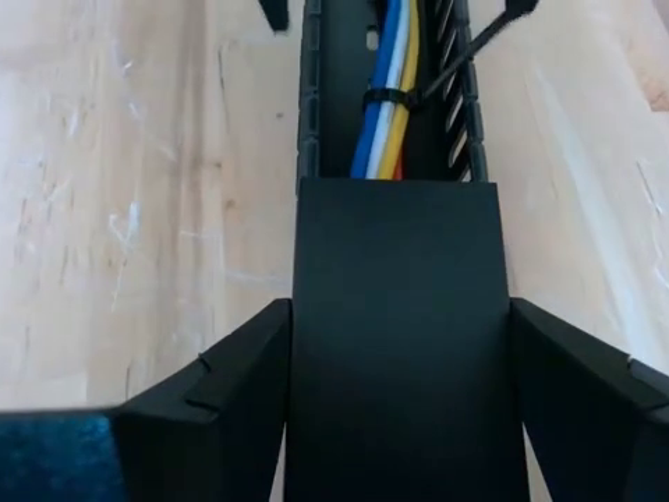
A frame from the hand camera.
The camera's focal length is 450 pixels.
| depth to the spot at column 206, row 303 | 0.16 meters |
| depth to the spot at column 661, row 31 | 0.20 meters |
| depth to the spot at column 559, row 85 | 0.19 meters |
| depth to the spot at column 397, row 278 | 0.10 meters |
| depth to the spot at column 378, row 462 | 0.09 meters |
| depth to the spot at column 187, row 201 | 0.17 meters |
